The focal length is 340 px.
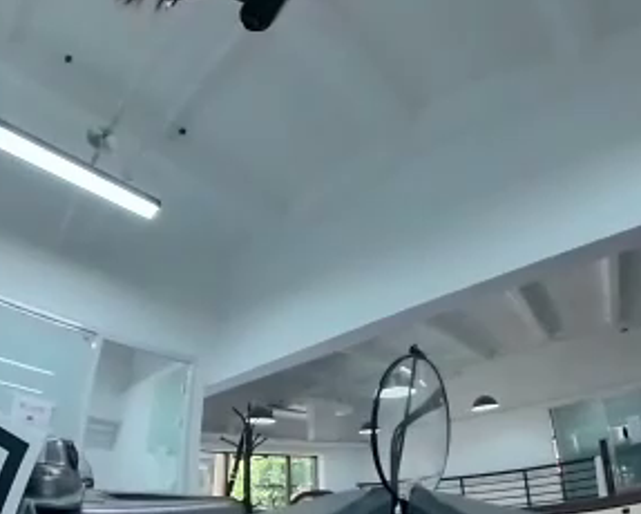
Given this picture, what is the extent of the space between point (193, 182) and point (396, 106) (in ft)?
6.083

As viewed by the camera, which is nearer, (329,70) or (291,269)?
(329,70)

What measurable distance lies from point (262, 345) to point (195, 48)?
7.426 ft

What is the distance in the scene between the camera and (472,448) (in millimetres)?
5389

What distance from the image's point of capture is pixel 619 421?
3.892 m

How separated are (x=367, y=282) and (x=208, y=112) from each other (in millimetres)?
1784

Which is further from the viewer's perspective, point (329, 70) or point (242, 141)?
point (242, 141)

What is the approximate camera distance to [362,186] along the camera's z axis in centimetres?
275.2

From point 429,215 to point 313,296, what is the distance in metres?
1.053

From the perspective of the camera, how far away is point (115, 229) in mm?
3296

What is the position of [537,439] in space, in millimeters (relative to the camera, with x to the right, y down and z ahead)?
(3852, 3226, 4651)

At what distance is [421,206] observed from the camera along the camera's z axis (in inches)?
86.57

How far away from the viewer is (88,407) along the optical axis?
238.2cm

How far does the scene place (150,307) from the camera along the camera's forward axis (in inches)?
126.53

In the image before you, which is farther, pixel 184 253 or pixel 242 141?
pixel 184 253

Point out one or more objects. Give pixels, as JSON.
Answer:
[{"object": "glasses", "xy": [412, 414]}]

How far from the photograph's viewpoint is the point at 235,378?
2.969 m

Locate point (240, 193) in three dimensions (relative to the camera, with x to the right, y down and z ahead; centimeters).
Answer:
(-75.2, -59.8, 325.6)
